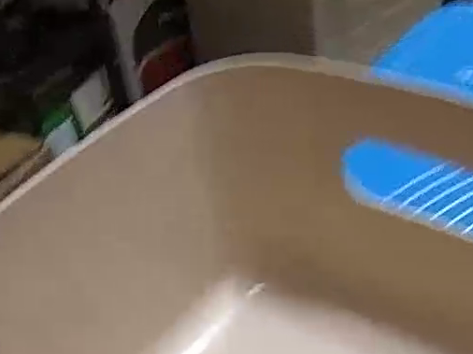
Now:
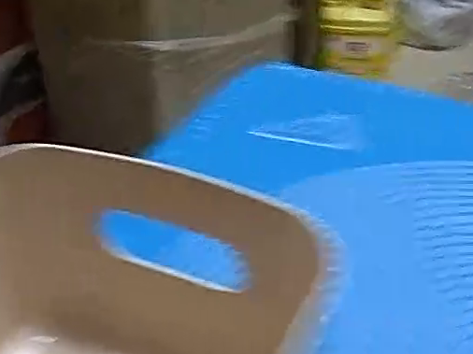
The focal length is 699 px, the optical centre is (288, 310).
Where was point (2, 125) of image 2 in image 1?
[140, 65]
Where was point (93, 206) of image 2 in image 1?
[334, 136]
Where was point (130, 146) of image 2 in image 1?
hidden
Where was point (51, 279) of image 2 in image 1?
[266, 221]
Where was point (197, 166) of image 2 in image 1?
hidden
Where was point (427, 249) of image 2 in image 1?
out of view
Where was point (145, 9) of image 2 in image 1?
out of view
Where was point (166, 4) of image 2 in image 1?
out of view
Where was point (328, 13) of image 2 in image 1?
out of view
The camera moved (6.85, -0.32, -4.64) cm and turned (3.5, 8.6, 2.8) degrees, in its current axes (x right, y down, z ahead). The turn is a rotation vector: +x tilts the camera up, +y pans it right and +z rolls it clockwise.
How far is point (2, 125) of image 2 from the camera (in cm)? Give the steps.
Match in image 1: (140, 65)
Lens distortion: too large to triangulate
Estimated depth ≈ 104.1 cm
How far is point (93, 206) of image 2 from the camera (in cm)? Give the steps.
Match in image 1: (334, 136)
Lens distortion: too large to triangulate
Estimated depth ≈ 32.9 cm
